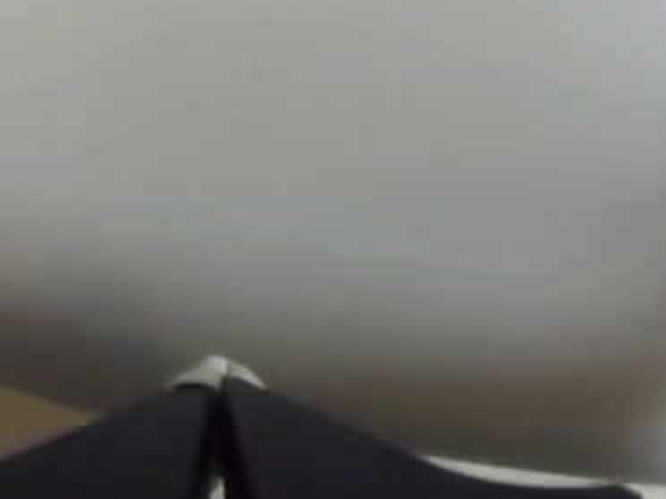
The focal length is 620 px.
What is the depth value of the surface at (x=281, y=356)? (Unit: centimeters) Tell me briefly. The surface at (x=281, y=356) appears at a camera distance of 38.8 cm.
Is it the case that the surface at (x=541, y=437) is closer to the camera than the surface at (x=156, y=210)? No.
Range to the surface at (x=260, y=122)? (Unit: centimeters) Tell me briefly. The surface at (x=260, y=122) appears at a camera distance of 33.5 cm.
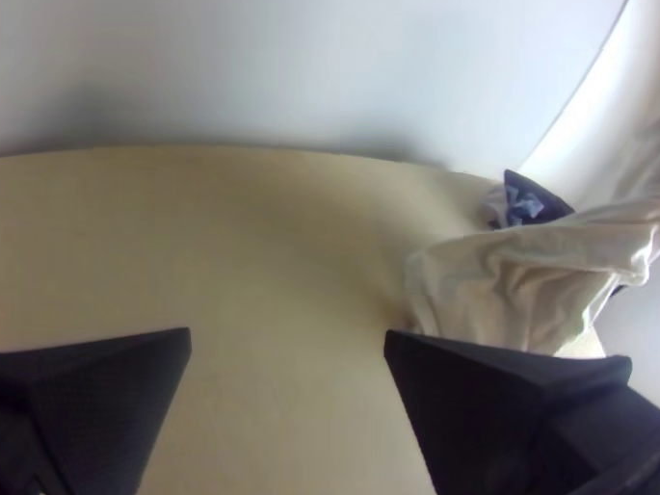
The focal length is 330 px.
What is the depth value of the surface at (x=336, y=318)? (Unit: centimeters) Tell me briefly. The surface at (x=336, y=318) appears at a camera distance of 33.4 cm.
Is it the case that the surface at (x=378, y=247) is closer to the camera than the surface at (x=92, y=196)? No.
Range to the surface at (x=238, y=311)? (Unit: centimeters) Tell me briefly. The surface at (x=238, y=311) appears at a camera distance of 29.5 cm.
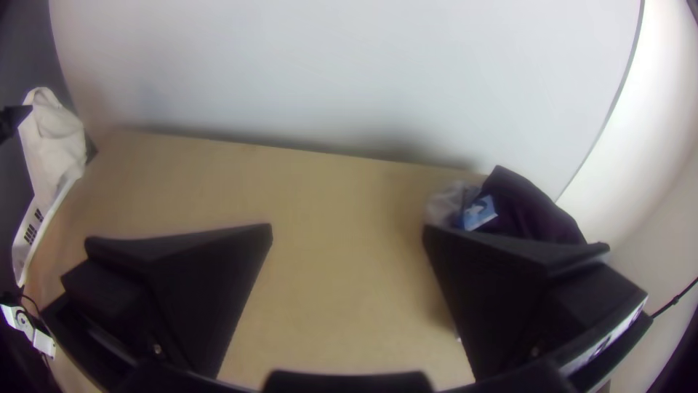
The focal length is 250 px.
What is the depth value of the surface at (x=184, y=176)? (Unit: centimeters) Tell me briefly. The surface at (x=184, y=176) appears at a camera distance of 44.4 cm.
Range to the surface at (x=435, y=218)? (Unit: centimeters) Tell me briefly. The surface at (x=435, y=218) appears at a camera distance of 35.1 cm.
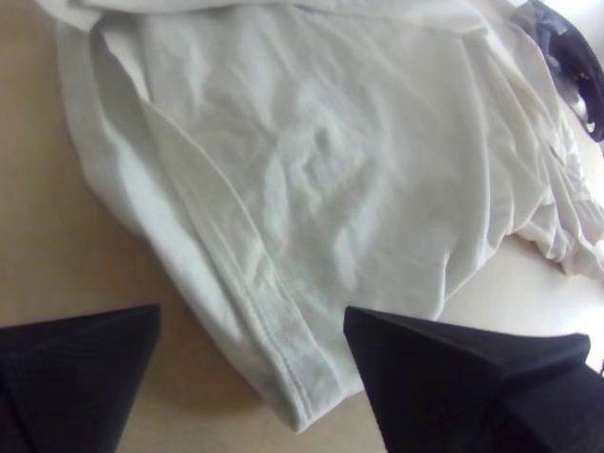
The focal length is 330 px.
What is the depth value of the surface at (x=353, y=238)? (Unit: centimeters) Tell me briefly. The surface at (x=353, y=238) appears at a camera distance of 16.7 cm.
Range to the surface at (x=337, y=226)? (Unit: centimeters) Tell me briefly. The surface at (x=337, y=226) appears at a camera distance of 16.5 cm.
